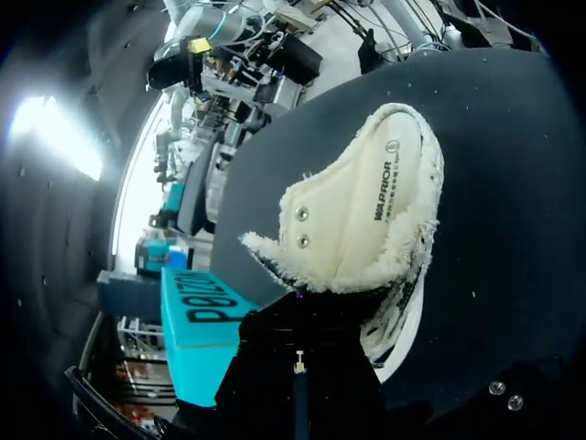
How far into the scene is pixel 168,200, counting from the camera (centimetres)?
216.5 centimetres
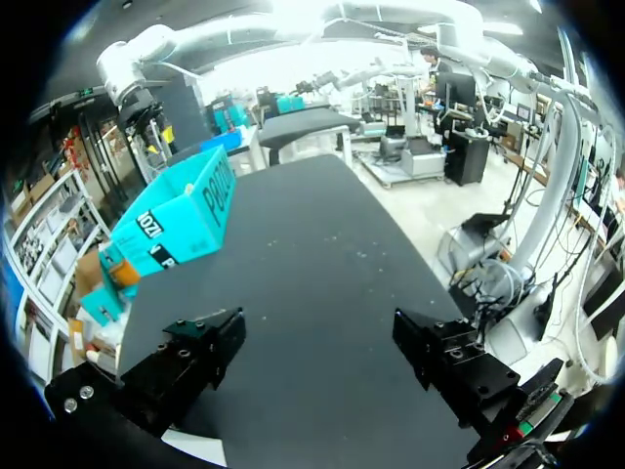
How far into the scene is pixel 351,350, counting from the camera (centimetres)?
24.8 centimetres
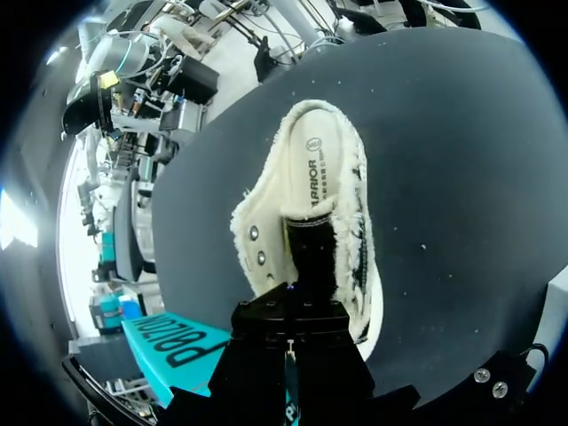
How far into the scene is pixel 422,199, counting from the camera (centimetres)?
13.8 centimetres
